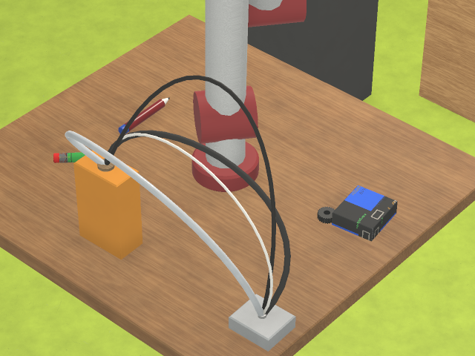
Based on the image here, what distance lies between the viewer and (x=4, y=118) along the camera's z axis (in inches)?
165.57

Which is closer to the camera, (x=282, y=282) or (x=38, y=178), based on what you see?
(x=282, y=282)

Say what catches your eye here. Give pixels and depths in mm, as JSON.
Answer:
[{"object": "box", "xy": [364, 213], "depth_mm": 2407}, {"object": "marker", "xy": [145, 114], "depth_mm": 2633}]

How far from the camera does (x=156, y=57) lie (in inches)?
109.97

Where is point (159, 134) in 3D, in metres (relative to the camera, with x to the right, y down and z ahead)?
(-0.119, -0.066, 2.266)

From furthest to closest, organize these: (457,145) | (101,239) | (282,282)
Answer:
(457,145) → (101,239) → (282,282)

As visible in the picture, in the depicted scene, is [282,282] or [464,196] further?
[464,196]

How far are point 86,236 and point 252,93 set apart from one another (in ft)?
1.17

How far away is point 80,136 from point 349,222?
1.536 ft

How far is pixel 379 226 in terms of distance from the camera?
2.40m

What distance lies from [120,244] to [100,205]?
0.07 m

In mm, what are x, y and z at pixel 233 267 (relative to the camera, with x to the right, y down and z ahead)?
(-6, 131, 2165)

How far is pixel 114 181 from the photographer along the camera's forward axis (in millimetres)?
2270

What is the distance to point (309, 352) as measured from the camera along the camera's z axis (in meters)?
3.50

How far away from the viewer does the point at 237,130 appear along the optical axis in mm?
2422

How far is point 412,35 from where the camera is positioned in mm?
4534

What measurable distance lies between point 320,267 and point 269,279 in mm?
179

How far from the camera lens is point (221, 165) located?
2480mm
